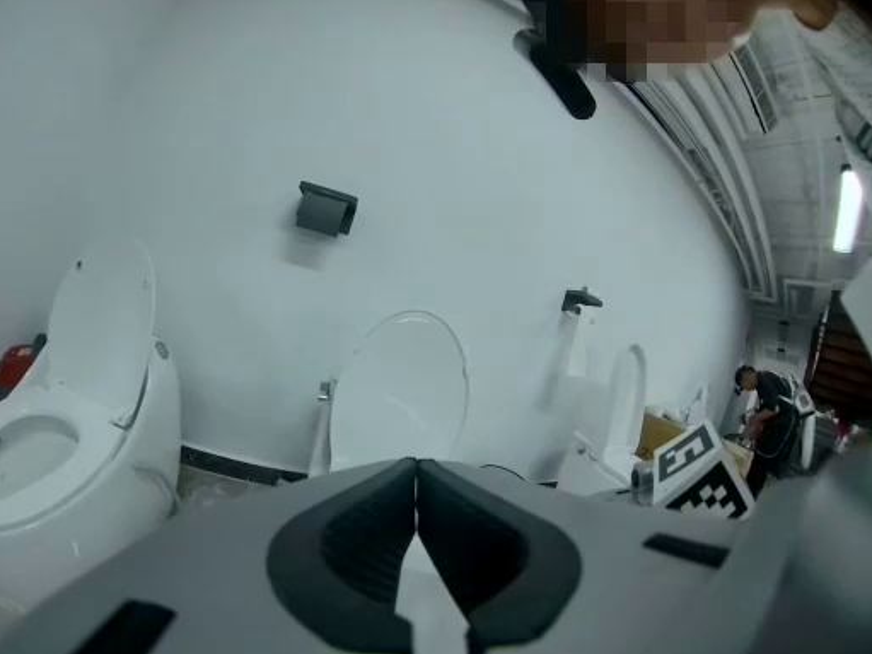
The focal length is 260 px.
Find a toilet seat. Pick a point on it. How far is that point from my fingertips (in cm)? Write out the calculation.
Where the fingertips would meet: at (426, 455), depth ~ 11.0 cm
Toilet seat: at (401, 391), depth ~ 62.8 cm
Forward = object depth - fingertip depth = 62.8 - 11.0 = 51.8 cm
Right of the fingertips ~ -2.6 cm
Down from the fingertips ~ 8.2 cm
Distance = sqrt(forward**2 + right**2 + down**2) = sqrt(51.8**2 + (-2.6)**2 + 8.2**2) = 52.5 cm
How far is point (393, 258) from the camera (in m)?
0.85
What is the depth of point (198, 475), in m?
0.77
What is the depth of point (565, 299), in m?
1.06
